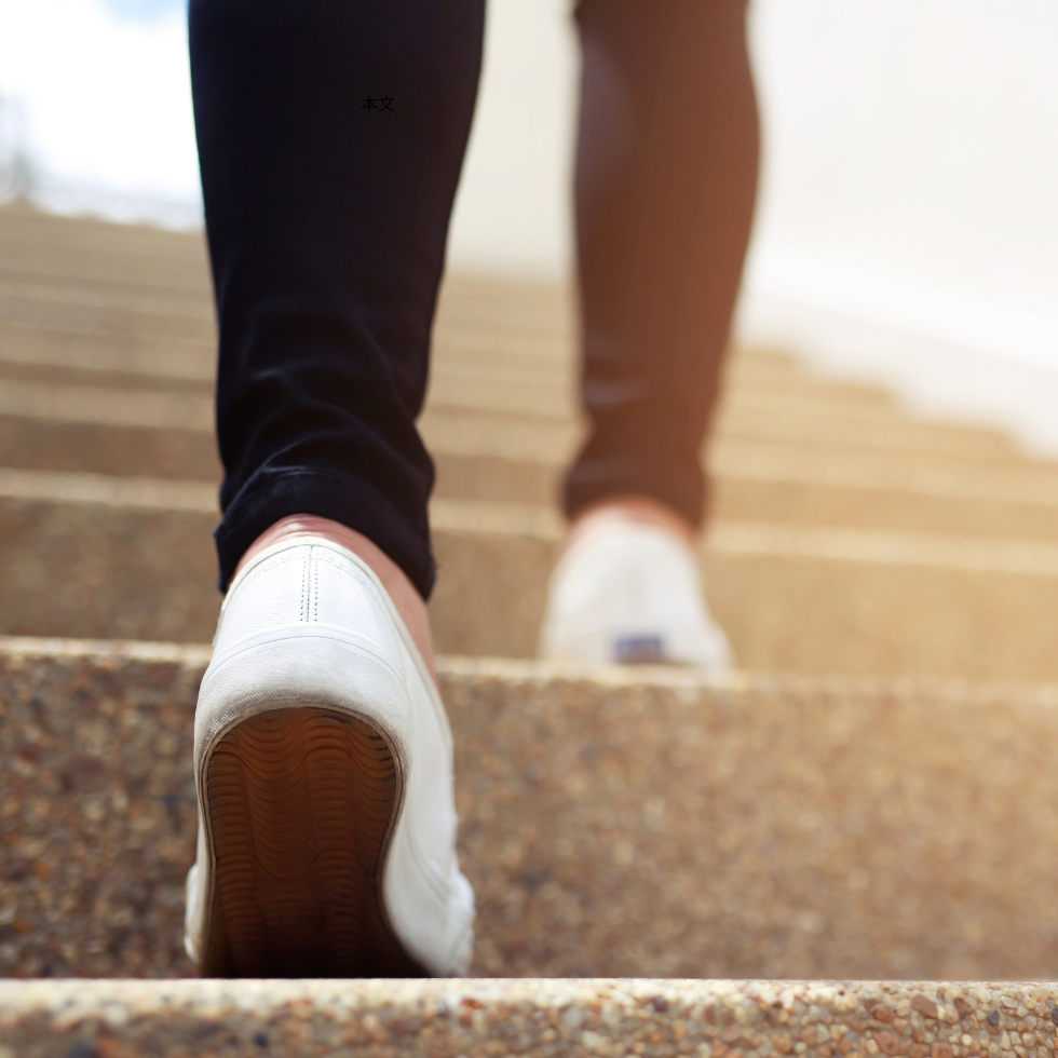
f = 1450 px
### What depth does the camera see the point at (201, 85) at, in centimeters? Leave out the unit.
55.3

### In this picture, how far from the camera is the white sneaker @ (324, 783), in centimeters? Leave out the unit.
50.8

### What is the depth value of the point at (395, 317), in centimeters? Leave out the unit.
57.5

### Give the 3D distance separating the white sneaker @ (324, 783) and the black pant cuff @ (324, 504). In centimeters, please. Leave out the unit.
10.7

